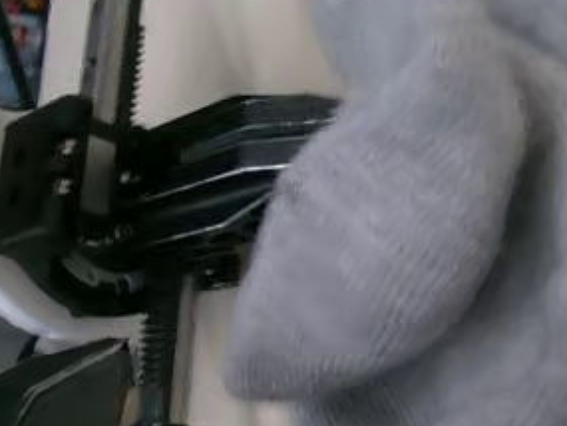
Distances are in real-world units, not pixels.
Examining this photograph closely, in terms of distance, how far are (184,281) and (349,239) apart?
0.117 m

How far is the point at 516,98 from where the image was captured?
8.8 cm

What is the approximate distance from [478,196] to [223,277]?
130mm

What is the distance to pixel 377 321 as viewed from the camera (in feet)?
0.286

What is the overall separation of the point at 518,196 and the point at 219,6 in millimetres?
184

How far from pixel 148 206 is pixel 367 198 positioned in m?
0.102

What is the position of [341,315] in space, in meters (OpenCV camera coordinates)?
(0.007, 0.012, 0.090)

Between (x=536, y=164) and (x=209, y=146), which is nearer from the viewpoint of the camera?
(x=536, y=164)

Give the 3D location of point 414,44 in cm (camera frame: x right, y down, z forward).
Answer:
(1.5, -2.0, 9.2)

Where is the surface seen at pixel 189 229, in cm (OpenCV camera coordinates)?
(-2.0, 0.4, 17.7)

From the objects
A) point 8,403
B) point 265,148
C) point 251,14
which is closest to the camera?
point 8,403

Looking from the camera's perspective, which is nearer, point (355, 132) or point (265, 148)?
point (355, 132)

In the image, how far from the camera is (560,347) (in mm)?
78

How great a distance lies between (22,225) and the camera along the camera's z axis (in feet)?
0.601

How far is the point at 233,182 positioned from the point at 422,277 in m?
0.087

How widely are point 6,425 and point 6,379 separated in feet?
0.038

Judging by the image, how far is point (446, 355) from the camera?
0.095 metres

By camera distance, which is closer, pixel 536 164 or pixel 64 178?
pixel 536 164

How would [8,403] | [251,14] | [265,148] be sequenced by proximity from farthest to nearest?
[251,14]
[265,148]
[8,403]

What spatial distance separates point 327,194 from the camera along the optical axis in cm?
9.3

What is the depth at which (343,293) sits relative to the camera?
0.090m

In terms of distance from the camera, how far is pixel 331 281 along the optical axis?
0.091m

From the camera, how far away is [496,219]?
84 millimetres
